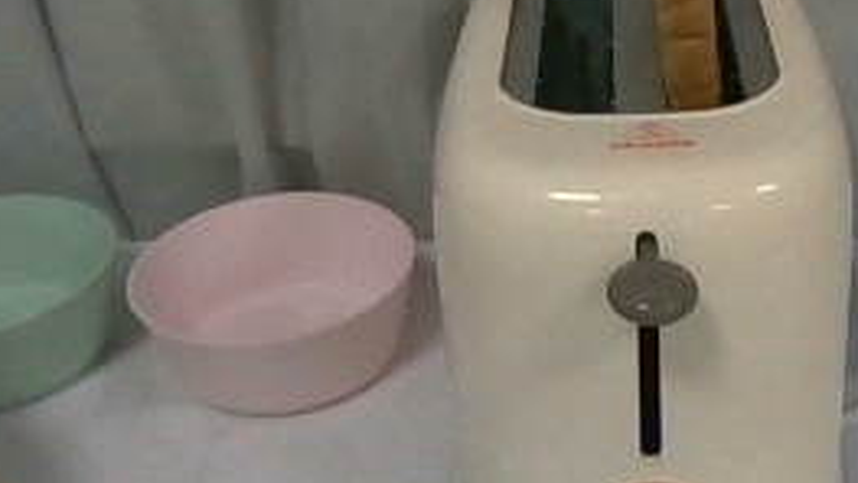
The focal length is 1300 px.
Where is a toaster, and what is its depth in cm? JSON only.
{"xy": [647, 259], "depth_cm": 34.5}
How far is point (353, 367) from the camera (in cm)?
51.5
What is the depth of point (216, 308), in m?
0.56
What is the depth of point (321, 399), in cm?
51.5
